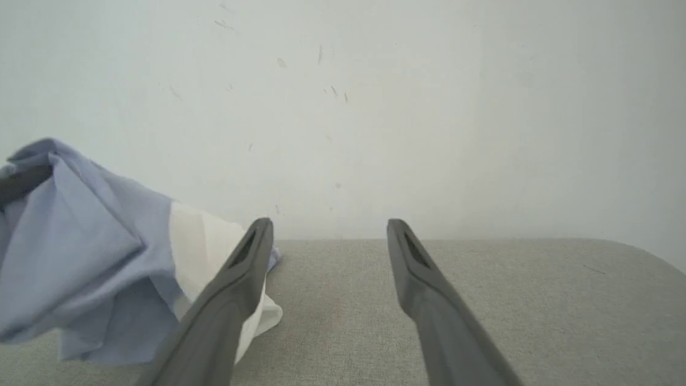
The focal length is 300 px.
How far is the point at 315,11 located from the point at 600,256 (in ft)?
1.664

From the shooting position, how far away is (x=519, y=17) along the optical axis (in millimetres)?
409

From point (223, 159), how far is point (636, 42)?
66.1 centimetres

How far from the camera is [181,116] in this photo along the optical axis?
1.734ft

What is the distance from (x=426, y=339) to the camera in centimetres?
7.3

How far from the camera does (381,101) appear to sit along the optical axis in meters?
0.478

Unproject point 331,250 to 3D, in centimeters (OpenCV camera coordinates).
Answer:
(-1.7, 8.1, 42.5)

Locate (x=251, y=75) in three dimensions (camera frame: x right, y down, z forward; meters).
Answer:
(-0.151, -0.192, 0.483)

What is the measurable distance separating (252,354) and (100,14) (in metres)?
0.592

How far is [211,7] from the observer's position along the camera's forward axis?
1.468 feet

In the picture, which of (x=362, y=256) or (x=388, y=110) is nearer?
(x=362, y=256)

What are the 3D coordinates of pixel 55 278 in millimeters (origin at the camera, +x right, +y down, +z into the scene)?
(-162, 48, 159)

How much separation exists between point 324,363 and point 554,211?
1.574 ft

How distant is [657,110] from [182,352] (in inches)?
25.31

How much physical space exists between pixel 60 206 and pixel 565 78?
23.14 inches

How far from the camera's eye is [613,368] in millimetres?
232

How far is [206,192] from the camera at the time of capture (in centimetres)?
59.0

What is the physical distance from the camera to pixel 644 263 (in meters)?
0.370

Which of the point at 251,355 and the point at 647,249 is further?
the point at 647,249

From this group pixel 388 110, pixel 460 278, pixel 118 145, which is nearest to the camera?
pixel 460 278

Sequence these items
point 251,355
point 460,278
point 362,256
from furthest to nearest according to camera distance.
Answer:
point 362,256
point 460,278
point 251,355

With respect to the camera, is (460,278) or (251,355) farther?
(460,278)

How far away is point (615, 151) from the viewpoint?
0.470 metres
